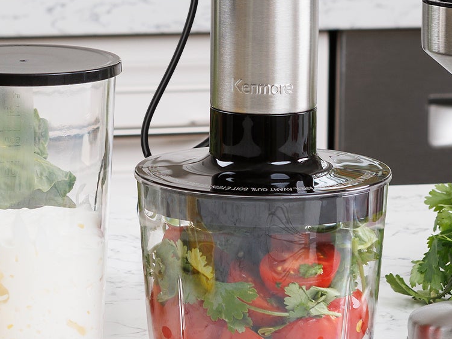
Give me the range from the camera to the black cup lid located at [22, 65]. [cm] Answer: I'd estimate 121.3 centimeters.
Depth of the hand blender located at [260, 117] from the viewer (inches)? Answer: Depth: 48.4 inches.
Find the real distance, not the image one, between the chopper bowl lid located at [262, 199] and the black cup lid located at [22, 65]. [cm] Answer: Somewhere around 15.1 centimeters.
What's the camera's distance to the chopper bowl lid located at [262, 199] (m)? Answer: Roughly 1.192 meters from the viewpoint.
